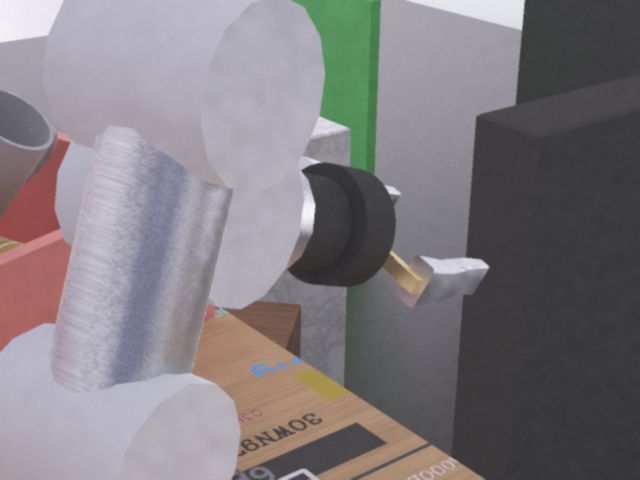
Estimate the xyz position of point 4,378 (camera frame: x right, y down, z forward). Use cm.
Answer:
(-15.0, 6.6, 54.4)

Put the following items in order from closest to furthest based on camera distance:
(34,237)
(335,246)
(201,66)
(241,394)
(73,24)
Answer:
(201,66) < (73,24) < (335,246) < (241,394) < (34,237)

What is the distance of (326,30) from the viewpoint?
126.62 inches

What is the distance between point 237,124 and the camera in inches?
19.90

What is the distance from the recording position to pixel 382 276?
315.8cm

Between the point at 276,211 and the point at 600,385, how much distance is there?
106.1 cm

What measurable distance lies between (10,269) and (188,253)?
0.23 meters

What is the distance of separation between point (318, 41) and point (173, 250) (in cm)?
12.0

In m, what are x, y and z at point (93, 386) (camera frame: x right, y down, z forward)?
(-0.104, 0.067, 0.524)

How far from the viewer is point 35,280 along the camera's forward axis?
73.2 cm

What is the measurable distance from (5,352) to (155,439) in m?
0.10

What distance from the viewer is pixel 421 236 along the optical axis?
3.42m

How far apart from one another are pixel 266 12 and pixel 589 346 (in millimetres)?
1105

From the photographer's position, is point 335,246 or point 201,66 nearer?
point 201,66

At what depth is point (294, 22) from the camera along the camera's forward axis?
1.710ft

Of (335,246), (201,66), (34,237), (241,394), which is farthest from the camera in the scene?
(34,237)

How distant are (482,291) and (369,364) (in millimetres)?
1295

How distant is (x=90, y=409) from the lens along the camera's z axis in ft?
1.70

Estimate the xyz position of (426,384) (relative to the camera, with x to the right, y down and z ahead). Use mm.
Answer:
(244, 332, 2632)

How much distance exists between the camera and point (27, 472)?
1.734ft

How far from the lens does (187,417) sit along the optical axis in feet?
1.74

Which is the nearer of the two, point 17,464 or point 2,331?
point 17,464

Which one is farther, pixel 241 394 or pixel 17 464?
pixel 241 394
